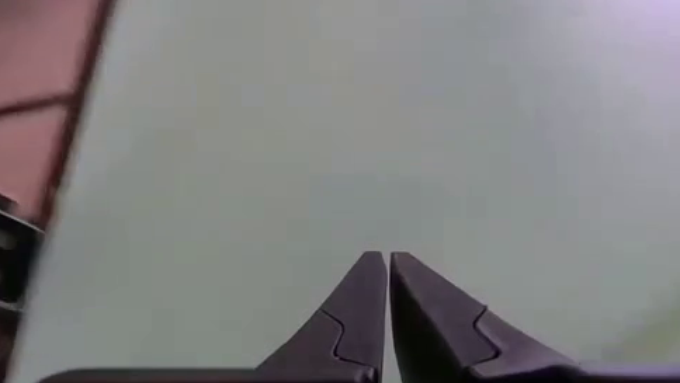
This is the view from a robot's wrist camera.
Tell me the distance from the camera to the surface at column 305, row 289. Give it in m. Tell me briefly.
Around 0.198 m.
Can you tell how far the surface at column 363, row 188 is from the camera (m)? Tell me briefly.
Roughly 0.218 m.
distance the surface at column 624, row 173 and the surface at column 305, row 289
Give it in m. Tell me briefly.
Roughly 0.146 m in a straight line.
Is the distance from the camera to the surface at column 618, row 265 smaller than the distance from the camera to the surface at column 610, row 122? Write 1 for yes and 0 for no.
1
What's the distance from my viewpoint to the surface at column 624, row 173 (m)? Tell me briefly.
0.191 m.
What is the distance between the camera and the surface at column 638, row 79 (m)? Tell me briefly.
The depth is 0.213 m.
